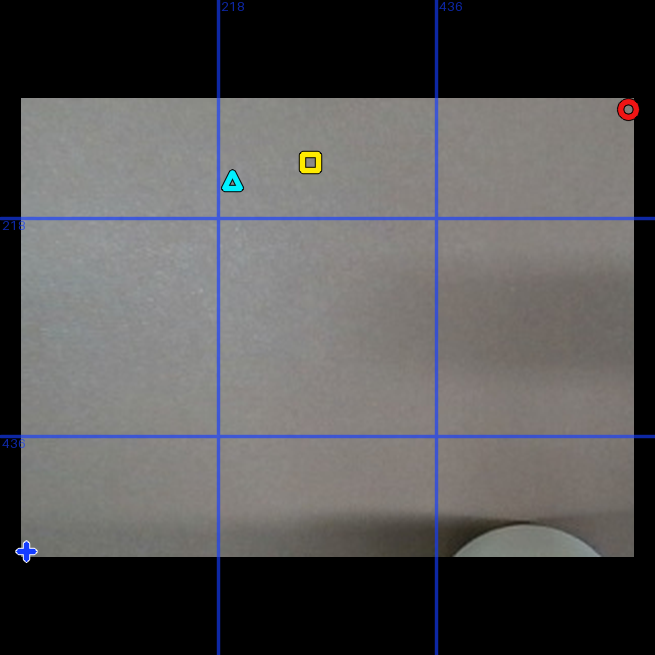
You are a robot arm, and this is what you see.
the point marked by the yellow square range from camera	23 centimeters.
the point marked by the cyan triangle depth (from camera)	24 centimeters.
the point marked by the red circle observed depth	22 centimeters.
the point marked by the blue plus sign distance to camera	25 centimeters.
